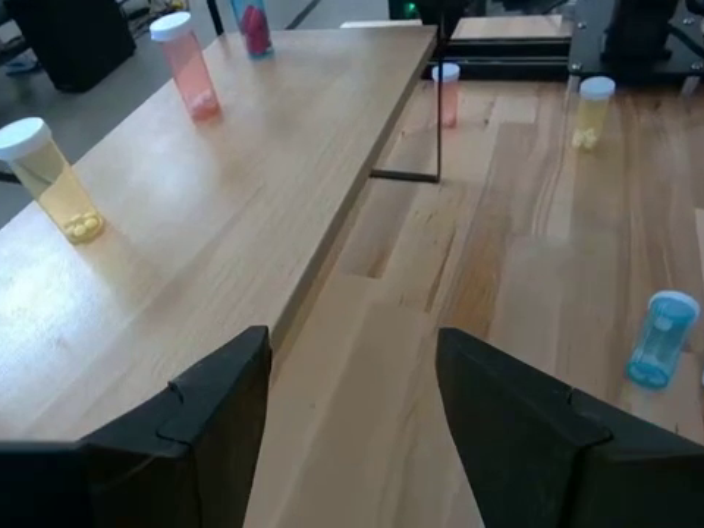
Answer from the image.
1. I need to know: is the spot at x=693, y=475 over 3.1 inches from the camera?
No
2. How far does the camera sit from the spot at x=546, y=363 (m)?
0.323
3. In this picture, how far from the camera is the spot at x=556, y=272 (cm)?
37.3
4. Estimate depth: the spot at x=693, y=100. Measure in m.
0.495
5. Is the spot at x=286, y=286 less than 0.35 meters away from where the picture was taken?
Yes
